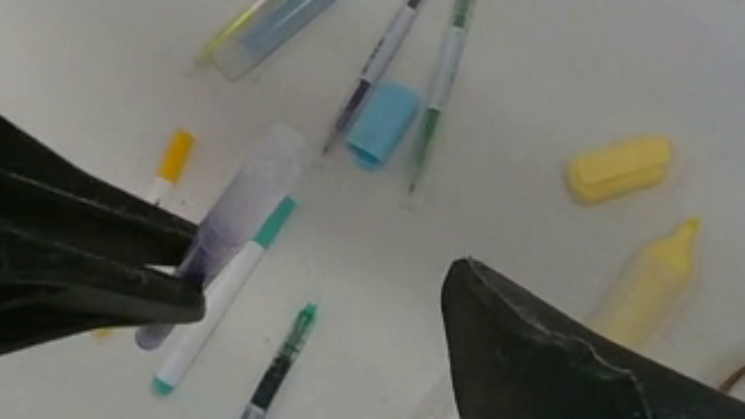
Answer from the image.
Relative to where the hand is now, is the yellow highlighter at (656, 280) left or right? right
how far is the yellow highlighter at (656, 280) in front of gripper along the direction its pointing 12.9 cm
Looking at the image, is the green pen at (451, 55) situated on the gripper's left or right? right
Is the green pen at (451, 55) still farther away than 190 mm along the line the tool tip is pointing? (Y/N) Y
